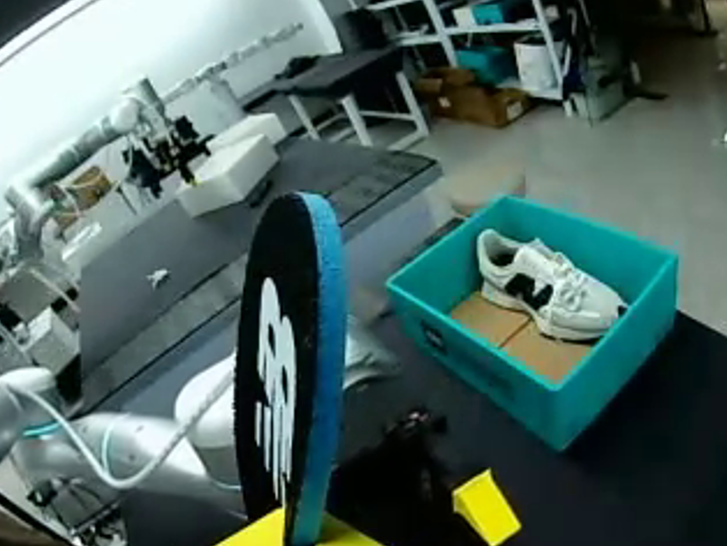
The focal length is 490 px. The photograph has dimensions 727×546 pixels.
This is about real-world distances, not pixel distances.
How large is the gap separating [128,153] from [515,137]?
2.845 meters

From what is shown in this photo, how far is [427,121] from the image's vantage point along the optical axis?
4.061 metres

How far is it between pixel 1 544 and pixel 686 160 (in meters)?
3.496

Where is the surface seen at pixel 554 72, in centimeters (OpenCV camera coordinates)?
(141.2, -147.8, 315.6)

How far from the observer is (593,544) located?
0.466m

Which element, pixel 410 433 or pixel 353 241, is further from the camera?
pixel 353 241

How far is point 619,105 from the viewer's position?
307.0cm

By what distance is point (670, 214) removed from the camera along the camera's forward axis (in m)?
2.034

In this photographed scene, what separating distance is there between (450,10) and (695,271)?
10.149ft

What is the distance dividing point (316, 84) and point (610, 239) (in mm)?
3244

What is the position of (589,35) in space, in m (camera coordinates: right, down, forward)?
(1.585, -1.663, 2.823)

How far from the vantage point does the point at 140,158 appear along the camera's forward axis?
3266 mm

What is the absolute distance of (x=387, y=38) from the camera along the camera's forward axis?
4.465 m

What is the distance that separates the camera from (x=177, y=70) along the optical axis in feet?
13.500

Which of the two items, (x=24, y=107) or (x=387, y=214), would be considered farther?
(x=24, y=107)

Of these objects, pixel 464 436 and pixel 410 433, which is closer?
pixel 410 433

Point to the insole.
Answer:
(295, 366)

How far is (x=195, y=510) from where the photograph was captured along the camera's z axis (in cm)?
73.7
